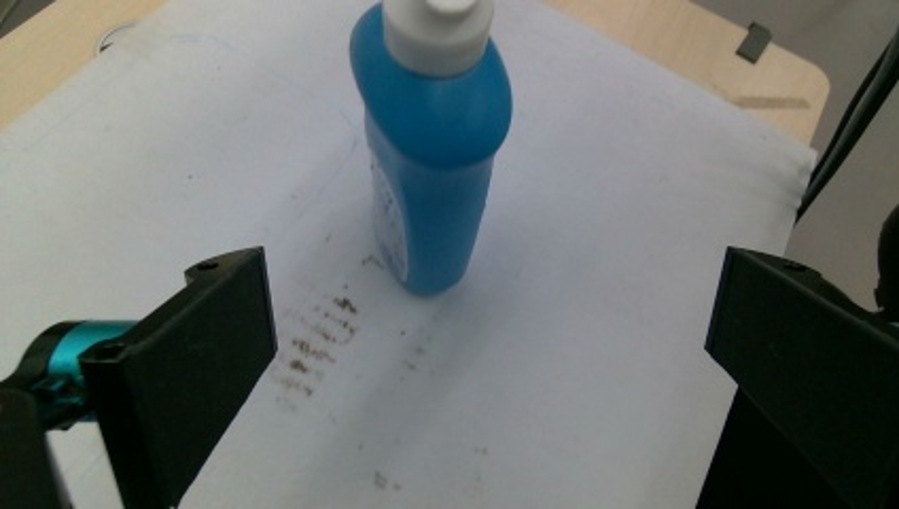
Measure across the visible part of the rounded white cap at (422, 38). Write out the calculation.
Actual size ≈ 2.9 cm
Endpoints: (386, 38), (486, 38)
Size in pixels = 486 - 386 = 100 px
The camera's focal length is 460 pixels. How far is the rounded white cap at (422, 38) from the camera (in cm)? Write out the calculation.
Distance from the camera = focal length · actual size / size in pixels = 460 · 2.9 / 100 = 13.3 cm
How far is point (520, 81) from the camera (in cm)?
36.8
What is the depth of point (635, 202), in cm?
33.8
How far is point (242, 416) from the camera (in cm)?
26.1
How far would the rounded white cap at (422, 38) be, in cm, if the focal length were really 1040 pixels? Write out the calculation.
Distance from the camera = focal length · actual size / size in pixels = 1040 · 2.9 / 100 = 30.2 cm
